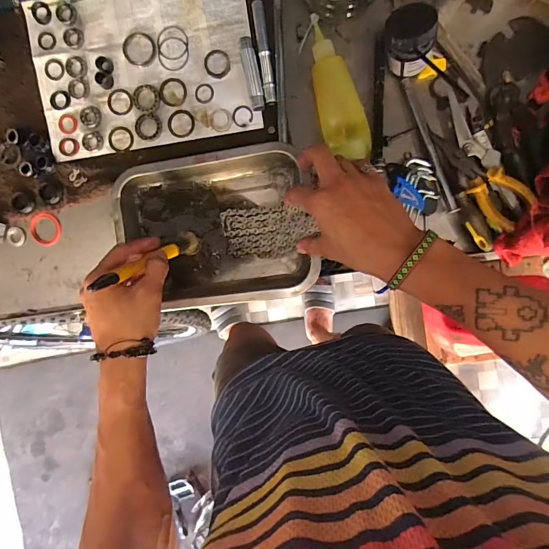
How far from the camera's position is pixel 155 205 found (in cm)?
50.6

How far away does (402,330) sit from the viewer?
1.18 meters

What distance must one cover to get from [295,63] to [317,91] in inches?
2.08

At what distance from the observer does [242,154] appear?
457 millimetres

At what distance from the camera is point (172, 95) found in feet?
1.62

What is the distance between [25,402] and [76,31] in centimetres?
159.9

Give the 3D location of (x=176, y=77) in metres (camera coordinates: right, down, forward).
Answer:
(-0.131, -0.264, 0.492)

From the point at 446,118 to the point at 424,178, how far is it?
8.3 cm

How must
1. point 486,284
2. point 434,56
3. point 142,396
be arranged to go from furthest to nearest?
point 434,56 > point 142,396 > point 486,284

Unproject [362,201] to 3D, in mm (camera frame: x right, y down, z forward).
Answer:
(81, -68, 341)

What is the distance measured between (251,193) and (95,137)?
23.1 centimetres

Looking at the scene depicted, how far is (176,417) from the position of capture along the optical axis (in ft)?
5.16

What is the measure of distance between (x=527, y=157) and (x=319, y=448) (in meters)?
0.44

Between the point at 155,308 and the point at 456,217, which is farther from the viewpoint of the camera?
the point at 456,217

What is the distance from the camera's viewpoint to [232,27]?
479 mm

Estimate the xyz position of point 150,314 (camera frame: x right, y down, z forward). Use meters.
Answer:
(-0.128, 0.042, 0.382)

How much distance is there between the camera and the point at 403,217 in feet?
1.09

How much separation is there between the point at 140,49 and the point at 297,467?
537 mm

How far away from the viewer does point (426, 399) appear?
382mm

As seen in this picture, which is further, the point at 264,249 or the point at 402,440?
the point at 264,249

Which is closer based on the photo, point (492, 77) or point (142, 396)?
point (142, 396)

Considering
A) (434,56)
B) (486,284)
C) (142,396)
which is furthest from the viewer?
(434,56)

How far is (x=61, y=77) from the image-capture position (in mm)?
499
